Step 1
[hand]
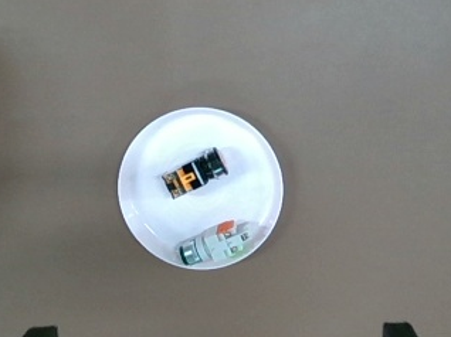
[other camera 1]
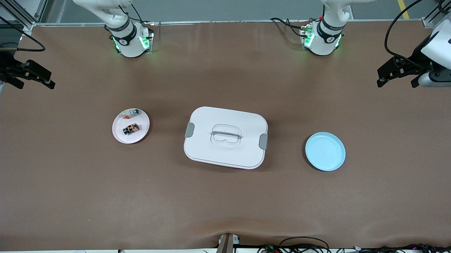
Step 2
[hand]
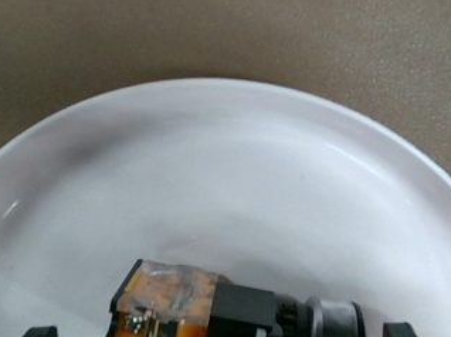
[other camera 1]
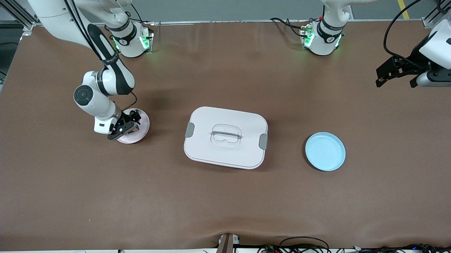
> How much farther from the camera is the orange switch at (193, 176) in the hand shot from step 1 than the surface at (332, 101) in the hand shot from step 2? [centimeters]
43.2
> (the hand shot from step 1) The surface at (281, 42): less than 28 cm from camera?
no
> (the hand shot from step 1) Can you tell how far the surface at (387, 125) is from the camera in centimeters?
60.4
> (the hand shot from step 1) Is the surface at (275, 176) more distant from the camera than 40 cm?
yes
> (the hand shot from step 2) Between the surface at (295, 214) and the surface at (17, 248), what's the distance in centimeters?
8.4
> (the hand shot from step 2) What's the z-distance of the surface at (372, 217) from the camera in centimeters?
15.8
